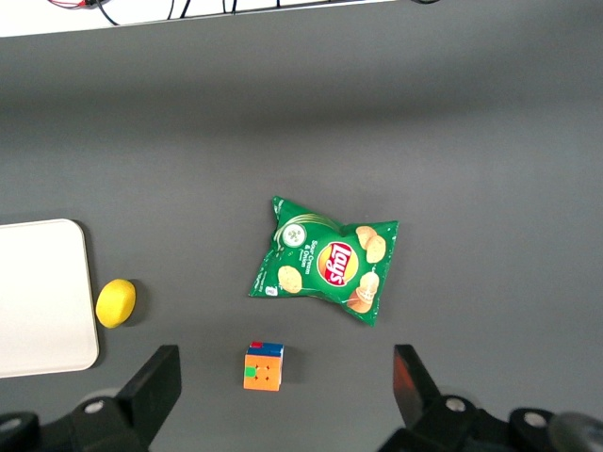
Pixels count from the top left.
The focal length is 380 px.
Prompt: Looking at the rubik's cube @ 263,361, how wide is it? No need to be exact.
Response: 0.05 metres

